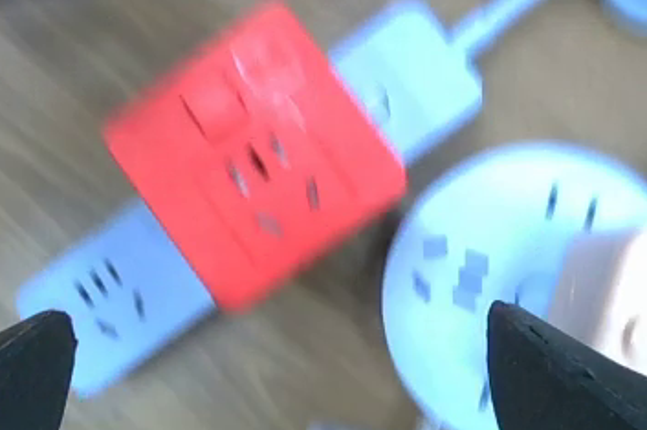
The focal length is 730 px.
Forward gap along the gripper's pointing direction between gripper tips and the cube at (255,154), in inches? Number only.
2
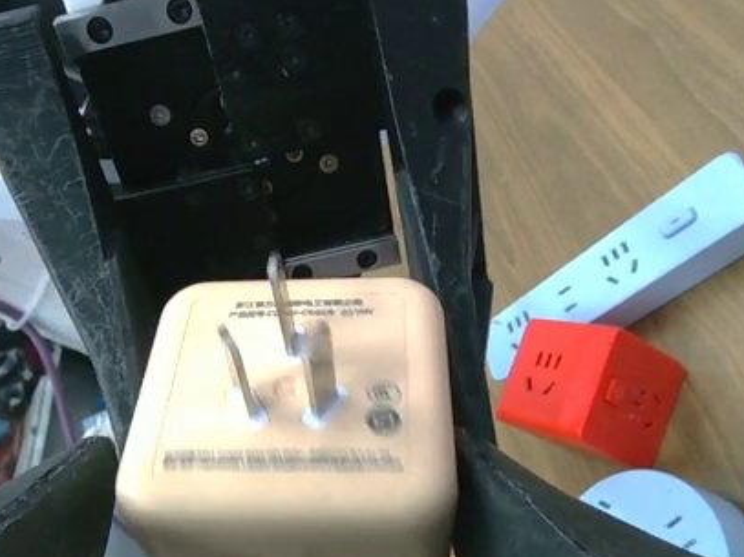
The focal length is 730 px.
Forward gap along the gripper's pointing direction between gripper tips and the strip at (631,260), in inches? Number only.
8
